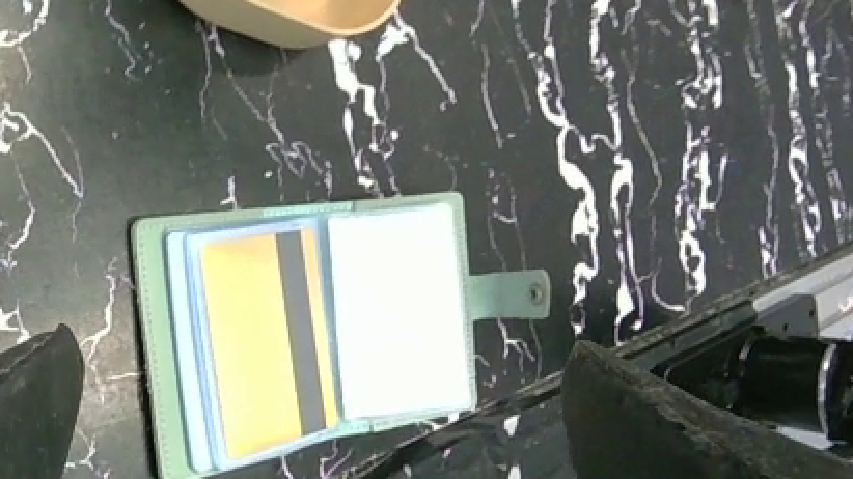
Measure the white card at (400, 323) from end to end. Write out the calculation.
Physical size: about 9.2 cm
Opposite edges: (391, 211), (409, 414)
Size in the image = sqrt((409 - 391)^2 + (414 - 211)^2) = 204 px
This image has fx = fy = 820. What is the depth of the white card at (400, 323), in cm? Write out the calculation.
Depth = focal length * physical size / size in the image = 820 * 9.2 / 204 = 37.0 cm
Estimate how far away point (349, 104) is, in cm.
36.9
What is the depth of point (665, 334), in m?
0.507
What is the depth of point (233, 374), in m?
0.322
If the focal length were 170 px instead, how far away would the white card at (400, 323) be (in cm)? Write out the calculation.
Depth = focal length * physical size / size in the image = 170 * 9.2 / 204 = 7.7 cm
